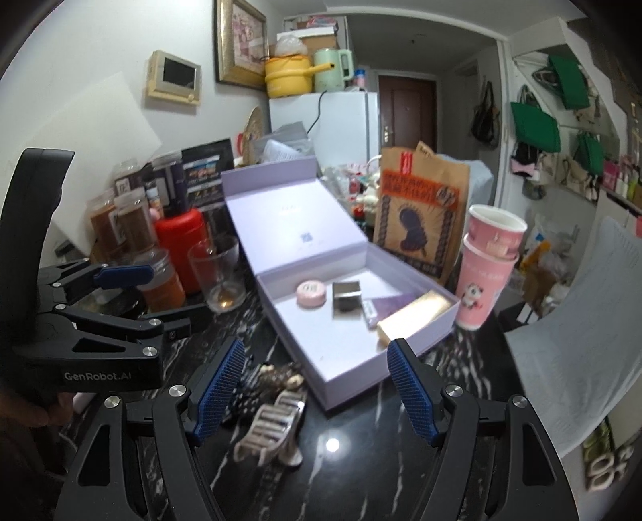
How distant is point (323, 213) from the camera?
49.1 cm

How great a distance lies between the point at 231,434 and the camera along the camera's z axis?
22.3 cm

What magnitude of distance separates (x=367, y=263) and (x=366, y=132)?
815mm

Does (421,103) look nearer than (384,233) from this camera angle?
No

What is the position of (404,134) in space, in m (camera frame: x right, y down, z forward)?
(1.386, -2.180, 3.256)

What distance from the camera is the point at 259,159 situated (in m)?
0.726

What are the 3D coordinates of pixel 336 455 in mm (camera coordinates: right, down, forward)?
(21, 186, 202)

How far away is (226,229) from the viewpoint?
1.708ft

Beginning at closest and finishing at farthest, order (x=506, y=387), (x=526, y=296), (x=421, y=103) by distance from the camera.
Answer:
(x=506, y=387), (x=526, y=296), (x=421, y=103)

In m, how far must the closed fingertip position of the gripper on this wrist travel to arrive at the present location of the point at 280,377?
0.153

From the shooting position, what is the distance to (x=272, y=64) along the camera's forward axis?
0.823 metres

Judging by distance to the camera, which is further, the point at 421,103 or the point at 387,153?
the point at 421,103

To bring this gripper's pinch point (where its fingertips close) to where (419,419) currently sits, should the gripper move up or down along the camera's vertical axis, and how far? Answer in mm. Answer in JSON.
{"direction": "down", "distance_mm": 17}

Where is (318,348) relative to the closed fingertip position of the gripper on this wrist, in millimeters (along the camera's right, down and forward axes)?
(2, 66, 198)

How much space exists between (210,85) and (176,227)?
0.668 m

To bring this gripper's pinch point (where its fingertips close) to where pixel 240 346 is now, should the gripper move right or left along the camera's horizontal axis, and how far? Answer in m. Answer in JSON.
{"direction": "left", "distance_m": 0.038}

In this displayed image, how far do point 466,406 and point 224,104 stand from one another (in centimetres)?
107.5

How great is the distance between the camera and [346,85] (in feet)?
3.182

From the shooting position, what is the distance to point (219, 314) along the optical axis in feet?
1.315

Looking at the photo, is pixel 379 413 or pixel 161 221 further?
pixel 161 221

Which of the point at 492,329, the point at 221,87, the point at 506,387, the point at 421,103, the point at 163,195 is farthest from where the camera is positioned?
the point at 421,103

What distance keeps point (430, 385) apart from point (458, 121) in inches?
132.68

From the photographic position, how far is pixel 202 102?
2.072ft

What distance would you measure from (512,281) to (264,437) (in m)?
2.066

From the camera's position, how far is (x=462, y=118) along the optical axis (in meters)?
2.125

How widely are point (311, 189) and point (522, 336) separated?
2.580ft

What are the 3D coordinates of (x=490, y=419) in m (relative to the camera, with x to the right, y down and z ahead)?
(0.062, 0.051, 0.059)
